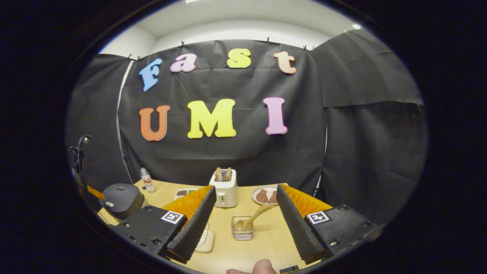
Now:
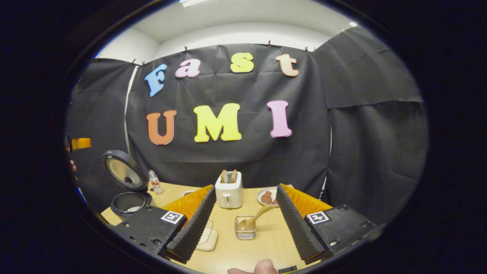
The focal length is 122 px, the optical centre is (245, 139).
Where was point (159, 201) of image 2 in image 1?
[152, 199]
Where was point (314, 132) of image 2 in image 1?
[309, 130]
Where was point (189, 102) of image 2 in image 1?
[183, 97]
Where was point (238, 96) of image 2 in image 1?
[234, 91]
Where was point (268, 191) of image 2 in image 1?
[263, 190]
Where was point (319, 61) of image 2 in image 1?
[317, 60]
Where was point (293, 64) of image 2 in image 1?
[291, 61]
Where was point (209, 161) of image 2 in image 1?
[202, 158]
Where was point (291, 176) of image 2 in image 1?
[286, 174]
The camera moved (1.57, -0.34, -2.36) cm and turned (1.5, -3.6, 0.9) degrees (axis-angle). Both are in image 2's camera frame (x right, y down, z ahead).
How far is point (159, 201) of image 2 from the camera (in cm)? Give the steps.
Same point in image 1: (152, 199)
Lens distortion: too large to triangulate
Depth by eye: about 53.1 cm
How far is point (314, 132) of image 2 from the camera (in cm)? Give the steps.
Same point in image 1: (309, 130)
Lens distortion: too large to triangulate
Depth by eye: about 88.1 cm
